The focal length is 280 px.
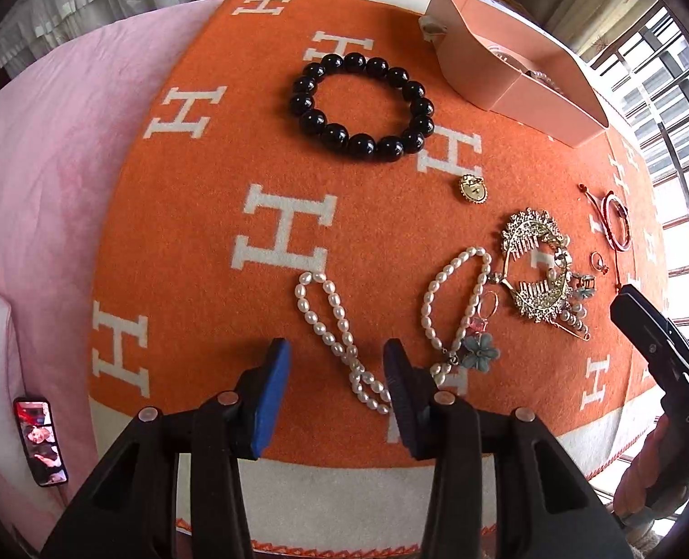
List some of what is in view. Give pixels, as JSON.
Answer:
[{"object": "pearl necklace", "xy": [332, 316]}]

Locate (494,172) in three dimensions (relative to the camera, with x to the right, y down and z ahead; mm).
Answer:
(100, -70, 156)

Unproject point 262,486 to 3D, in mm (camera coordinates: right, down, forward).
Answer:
(-44, 114, 117)

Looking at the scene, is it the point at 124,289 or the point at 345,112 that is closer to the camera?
the point at 124,289

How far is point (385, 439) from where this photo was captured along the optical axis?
0.129 m

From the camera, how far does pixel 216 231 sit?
0.423ft

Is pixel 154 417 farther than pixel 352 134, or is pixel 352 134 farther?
pixel 352 134

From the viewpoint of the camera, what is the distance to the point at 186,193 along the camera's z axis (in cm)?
12.9

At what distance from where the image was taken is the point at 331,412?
5.00 inches

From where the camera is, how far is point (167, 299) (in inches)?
4.79

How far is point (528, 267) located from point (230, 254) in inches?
6.98

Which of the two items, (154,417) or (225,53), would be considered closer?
(154,417)

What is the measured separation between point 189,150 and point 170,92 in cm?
6.3

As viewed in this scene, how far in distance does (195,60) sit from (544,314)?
30.5 centimetres

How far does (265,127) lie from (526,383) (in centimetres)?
22.5

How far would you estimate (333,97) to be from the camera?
14.7cm

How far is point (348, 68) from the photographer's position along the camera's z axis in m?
0.147

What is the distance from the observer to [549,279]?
153 mm
